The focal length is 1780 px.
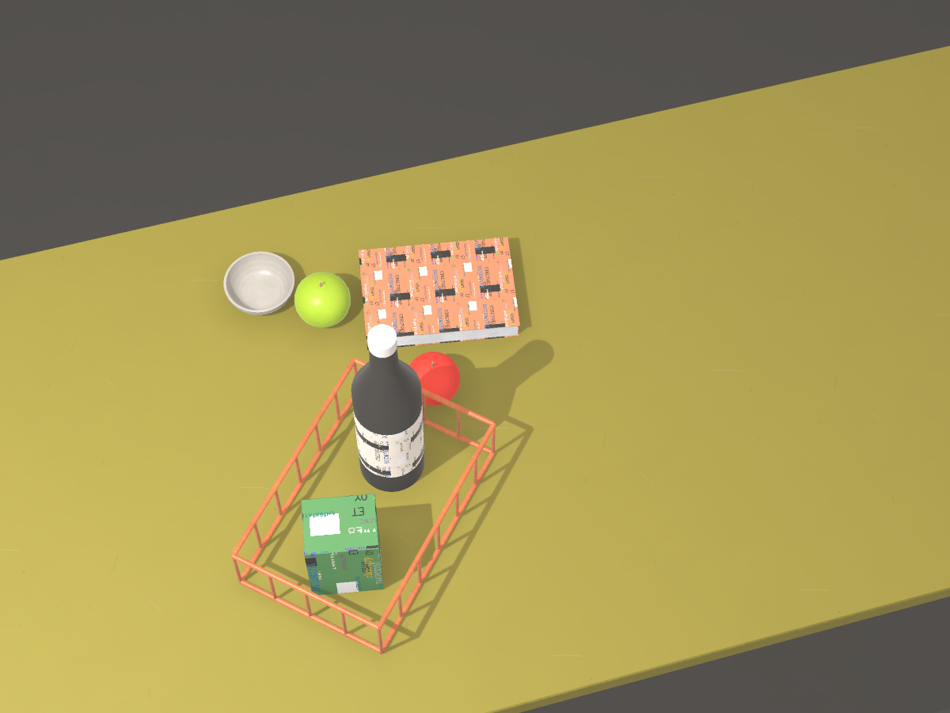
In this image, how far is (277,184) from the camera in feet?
9.951

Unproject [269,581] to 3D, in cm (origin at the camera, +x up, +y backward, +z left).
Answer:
(-24.7, -195.2, 22.6)

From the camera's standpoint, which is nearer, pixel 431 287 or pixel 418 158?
pixel 431 287

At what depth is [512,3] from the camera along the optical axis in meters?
3.226

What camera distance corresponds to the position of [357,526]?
1917 mm

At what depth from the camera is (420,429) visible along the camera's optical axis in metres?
1.983

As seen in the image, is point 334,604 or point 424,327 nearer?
point 334,604

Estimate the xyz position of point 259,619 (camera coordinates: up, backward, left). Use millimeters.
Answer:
(-294, -1993, 242)

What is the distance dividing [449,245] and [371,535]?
0.445m

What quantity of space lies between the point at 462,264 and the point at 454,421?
20.5cm

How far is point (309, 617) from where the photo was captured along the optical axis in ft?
6.523

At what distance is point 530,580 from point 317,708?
27.8 centimetres

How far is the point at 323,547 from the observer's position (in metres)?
1.905

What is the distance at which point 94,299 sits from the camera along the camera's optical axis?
7.188 feet

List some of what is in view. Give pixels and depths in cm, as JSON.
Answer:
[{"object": "book", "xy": [441, 291], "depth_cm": 216.8}, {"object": "bottle", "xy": [388, 415], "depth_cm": 190.2}]

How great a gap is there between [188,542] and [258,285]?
1.134 feet

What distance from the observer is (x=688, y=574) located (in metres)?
2.022

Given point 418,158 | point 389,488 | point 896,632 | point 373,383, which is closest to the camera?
point 373,383
